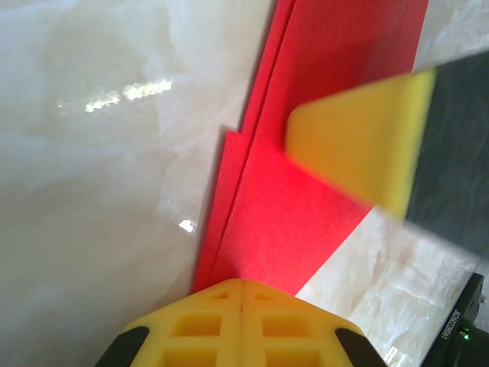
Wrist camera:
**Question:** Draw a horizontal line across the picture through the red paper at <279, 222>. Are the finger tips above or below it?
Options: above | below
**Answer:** below

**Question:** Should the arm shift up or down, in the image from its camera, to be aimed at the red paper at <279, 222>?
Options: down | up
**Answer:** up

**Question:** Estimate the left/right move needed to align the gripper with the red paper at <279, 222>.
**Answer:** 1.2 centimetres right

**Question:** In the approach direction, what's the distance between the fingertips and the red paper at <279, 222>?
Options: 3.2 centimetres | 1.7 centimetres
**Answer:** 1.7 centimetres

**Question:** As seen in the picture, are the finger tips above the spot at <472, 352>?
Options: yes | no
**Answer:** yes

